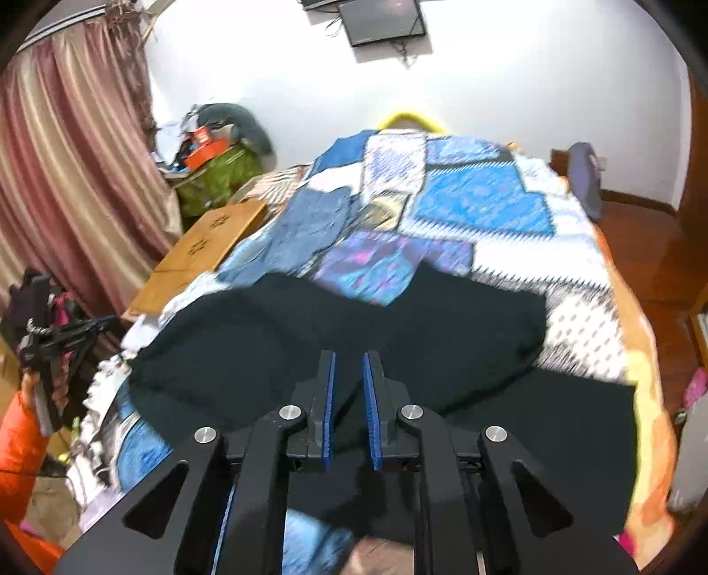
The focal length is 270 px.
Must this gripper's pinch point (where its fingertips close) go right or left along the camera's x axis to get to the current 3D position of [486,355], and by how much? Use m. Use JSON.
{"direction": "right", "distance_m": 0.122}

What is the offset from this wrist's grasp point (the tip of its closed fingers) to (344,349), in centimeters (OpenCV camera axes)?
(-0.4, 1.2, 10.7)

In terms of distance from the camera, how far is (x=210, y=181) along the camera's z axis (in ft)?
4.447

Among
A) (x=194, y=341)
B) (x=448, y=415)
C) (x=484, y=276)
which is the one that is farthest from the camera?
(x=484, y=276)

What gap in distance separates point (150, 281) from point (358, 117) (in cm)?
133.2

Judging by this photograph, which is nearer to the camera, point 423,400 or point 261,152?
point 423,400

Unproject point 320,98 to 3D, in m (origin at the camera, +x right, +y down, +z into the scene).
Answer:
(-0.160, -1.121, 1.268)

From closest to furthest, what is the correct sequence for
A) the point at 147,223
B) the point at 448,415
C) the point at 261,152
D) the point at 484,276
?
the point at 448,415, the point at 484,276, the point at 147,223, the point at 261,152

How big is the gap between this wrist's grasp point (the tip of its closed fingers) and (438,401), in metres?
0.110

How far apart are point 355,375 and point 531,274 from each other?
281 mm

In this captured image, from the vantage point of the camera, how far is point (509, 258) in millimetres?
344

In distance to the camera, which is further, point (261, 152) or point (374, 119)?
point (261, 152)

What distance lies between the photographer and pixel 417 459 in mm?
61

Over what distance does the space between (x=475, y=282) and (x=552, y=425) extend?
0.197 metres

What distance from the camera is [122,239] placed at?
1.168 metres

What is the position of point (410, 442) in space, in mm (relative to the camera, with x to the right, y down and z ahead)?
(17, 41, 66)

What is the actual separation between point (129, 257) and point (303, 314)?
157.6 centimetres

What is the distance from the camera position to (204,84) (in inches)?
48.83

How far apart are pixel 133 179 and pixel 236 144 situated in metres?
0.712

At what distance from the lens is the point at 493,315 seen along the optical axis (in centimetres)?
25.4

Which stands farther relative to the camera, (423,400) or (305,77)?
(305,77)

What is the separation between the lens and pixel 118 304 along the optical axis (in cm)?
114.3

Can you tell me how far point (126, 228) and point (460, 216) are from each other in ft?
5.603

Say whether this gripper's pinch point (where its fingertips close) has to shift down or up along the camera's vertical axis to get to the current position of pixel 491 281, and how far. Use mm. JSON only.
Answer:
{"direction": "up", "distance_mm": 54}

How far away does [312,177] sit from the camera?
749 millimetres

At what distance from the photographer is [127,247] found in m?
1.202

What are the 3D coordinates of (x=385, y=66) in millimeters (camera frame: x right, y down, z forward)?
(193, -1183, 1041)
